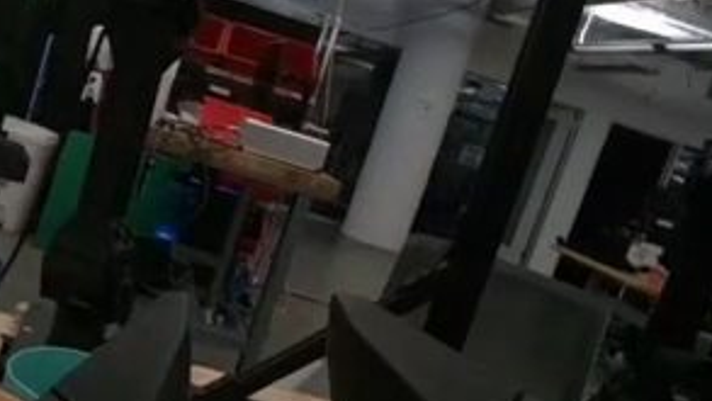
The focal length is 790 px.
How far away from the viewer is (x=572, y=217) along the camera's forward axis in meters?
6.058

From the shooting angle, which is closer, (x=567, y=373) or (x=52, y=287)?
(x=52, y=287)

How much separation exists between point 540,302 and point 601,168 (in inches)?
171.74

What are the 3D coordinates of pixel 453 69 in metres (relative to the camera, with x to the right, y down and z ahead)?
(0.657, -0.943, 5.886)

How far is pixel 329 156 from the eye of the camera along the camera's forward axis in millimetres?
2746

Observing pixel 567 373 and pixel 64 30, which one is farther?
pixel 567 373

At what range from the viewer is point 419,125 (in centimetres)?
581.7

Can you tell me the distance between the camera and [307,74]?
4960 millimetres

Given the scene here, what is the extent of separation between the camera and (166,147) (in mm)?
2639

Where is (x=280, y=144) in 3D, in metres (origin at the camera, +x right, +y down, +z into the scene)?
(-0.269, -0.193, 2.718)

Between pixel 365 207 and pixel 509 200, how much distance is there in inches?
193.83

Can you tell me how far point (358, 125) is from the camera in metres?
5.668

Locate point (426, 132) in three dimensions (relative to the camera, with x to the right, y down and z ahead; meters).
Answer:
(0.466, -0.488, 5.831)

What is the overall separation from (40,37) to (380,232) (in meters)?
5.364

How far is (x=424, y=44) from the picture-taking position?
582.7 centimetres

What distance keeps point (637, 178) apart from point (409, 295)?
218.27 inches

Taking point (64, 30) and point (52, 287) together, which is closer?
point (64, 30)

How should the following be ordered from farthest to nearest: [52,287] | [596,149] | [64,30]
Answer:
[596,149]
[52,287]
[64,30]

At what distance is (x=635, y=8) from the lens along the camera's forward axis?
19.561 feet

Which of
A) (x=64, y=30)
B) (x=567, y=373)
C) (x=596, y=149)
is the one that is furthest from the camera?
(x=596, y=149)

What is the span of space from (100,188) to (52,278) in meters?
0.104

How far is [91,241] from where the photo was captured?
2.375 feet

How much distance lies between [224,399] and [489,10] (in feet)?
18.057
